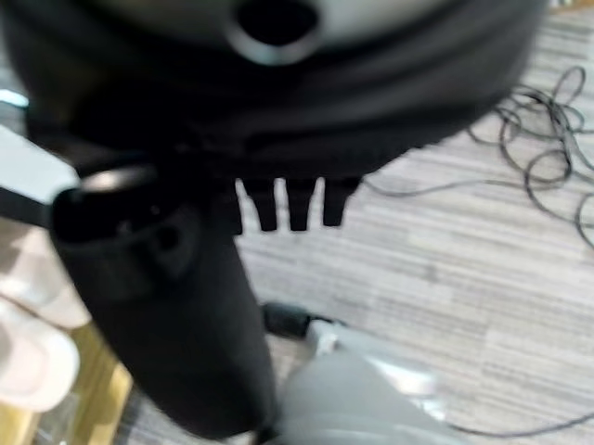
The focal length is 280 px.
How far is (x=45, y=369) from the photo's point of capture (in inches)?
11.19

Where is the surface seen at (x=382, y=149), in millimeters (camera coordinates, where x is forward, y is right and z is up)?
(66, 20, 19)

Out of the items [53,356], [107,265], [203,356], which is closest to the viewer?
[107,265]

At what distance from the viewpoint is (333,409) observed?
0.168 m

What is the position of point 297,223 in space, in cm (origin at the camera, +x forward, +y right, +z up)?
(16.0, 0.0, 0.4)

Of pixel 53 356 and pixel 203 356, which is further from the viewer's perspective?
pixel 53 356

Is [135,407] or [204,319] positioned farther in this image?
[135,407]

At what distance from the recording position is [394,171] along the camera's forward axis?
614 mm

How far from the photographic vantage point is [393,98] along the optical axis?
0.206 ft

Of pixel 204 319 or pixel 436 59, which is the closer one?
pixel 436 59

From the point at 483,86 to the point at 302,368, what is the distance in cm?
24.6

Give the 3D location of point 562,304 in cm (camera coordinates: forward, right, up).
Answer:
(52.4, 49.7, -13.8)

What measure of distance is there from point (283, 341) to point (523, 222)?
532 mm

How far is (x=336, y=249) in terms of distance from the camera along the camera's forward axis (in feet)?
1.908

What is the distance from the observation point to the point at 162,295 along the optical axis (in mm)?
88

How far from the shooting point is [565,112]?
1.951 feet

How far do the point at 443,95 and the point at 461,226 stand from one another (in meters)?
0.588

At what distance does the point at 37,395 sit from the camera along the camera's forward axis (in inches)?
11.01

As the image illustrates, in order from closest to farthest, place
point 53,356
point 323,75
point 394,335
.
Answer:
point 323,75 → point 53,356 → point 394,335

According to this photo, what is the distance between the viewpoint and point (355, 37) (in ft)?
0.188

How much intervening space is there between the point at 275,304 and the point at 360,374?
0.335m

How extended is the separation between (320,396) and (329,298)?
14.85 inches

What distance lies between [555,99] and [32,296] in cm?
96.4
